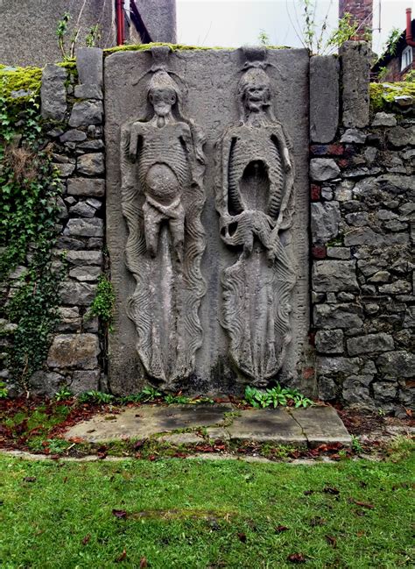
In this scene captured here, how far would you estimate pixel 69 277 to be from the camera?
472 centimetres

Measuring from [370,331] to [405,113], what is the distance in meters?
2.21

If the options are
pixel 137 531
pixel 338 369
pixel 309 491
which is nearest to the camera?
pixel 137 531

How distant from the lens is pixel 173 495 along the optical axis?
289cm

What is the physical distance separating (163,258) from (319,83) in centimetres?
237

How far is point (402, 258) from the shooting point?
4637 mm

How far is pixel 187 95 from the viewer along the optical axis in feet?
16.1

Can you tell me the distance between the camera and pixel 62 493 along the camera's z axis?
2.95m

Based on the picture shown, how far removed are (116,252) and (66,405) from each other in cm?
161

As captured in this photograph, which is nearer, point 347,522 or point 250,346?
point 347,522

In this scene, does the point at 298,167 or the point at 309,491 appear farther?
the point at 298,167

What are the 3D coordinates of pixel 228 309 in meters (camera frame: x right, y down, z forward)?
(0.22, 0.25, 4.74)

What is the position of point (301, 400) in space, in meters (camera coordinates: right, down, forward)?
(0.93, 1.14, 4.59)

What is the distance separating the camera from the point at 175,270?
4.79 metres

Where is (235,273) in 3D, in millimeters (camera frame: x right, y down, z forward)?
(281, -107, 4750)

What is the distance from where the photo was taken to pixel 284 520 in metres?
2.66

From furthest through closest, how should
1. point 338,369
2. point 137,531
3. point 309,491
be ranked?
1. point 338,369
2. point 309,491
3. point 137,531

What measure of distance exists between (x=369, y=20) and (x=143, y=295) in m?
7.03

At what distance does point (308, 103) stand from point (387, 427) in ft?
10.8

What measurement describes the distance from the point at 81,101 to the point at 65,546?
405 cm

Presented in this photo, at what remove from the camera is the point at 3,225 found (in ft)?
15.4

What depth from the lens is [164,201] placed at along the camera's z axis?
185 inches

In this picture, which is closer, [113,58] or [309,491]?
[309,491]
